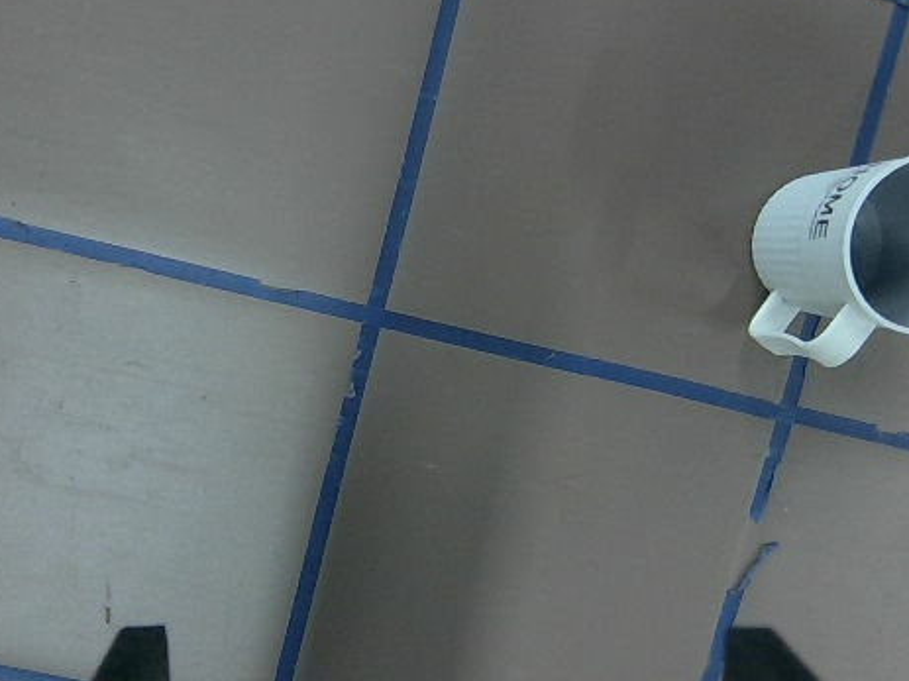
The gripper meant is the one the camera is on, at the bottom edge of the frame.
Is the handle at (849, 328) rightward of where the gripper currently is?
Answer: Yes.
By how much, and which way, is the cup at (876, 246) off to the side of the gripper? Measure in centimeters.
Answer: Just about 26.8 cm to the right.
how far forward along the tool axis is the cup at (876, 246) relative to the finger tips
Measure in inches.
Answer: I'd say 13.7 in.
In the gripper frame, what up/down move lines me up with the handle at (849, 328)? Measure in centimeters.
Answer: The gripper should go 2.7 cm up.
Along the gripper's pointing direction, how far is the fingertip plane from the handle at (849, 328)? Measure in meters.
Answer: Roughly 0.263 m ahead of the tips.
